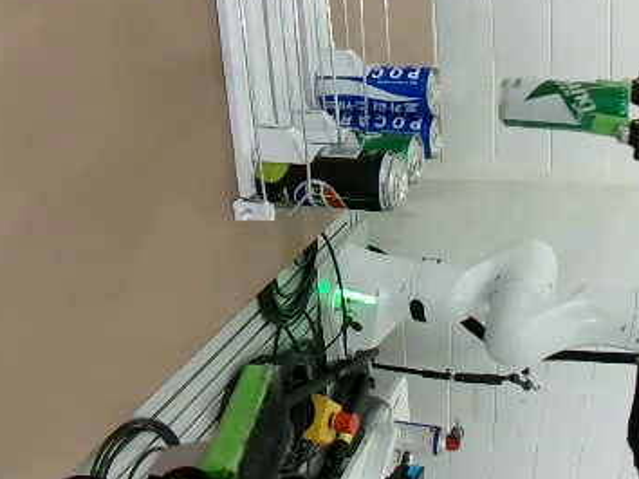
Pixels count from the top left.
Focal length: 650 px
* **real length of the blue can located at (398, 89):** 14cm
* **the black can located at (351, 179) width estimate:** 5cm
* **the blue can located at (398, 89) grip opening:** 5cm
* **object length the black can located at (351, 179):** 13cm
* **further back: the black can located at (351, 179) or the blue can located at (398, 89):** The blue can
